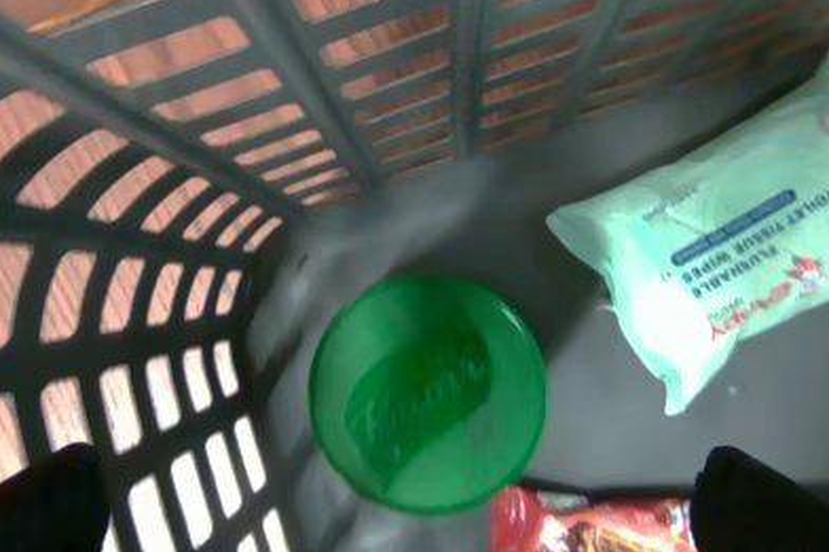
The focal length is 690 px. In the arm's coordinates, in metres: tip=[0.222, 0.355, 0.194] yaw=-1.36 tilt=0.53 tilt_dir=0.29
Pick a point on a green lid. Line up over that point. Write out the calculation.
Green lid: pixel (428, 360)
Spot straight below the gripper: (406, 393)
Offset right in the picture: about 0.006 m
Offset up in the picture: about 0.009 m
Picture right, in the arm's axes = (cos(yaw), sin(yaw)) = (cos(-1.36), sin(-1.36)) = (0.209, -0.978)
Picture up, in the arm's axes = (-sin(yaw), cos(yaw)) = (0.978, 0.209)
Move = offset right * picture right + offset up * picture up = 0.006 * (0.209, -0.978) + 0.009 * (0.978, 0.209) = (0.010, -0.004) m
Goal = tip + move = (0.222, 0.355) + (0.010, -0.004) = (0.232, 0.351) m
Distance to move = sqrt(0.010^2 + (-0.004)^2) = 0.011 m
Lined up to begin with (within 0.02 m)? 0.011 < 0.02, so yes
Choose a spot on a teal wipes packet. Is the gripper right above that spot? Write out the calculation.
Teal wipes packet: pixel (815, 201)
Spot straight below the gripper: (406, 393)
Offset right in the picture: about 0.140 m
Offset up in the picture: about 0.059 m
Picture right, in the arm's axes = (cos(yaw), sin(yaw)) = (cos(-1.36), sin(-1.36)) = (0.209, -0.978)
Picture up, in the arm's axes = (-sin(yaw), cos(yaw)) = (0.978, 0.209)
Move = offset right * picture right + offset up * picture up = 0.140 * (0.209, -0.978) + 0.059 * (0.978, 0.209) = (0.087, -0.125) m
Goal = tip + move = (0.222, 0.355) + (0.087, -0.125) = (0.309, 0.230) m
Distance to move = sqrt(0.087^2 + (-0.125)^2) = 0.152 m
Lined up (within 0.02 m)? 0.152 >= 0.02, so no
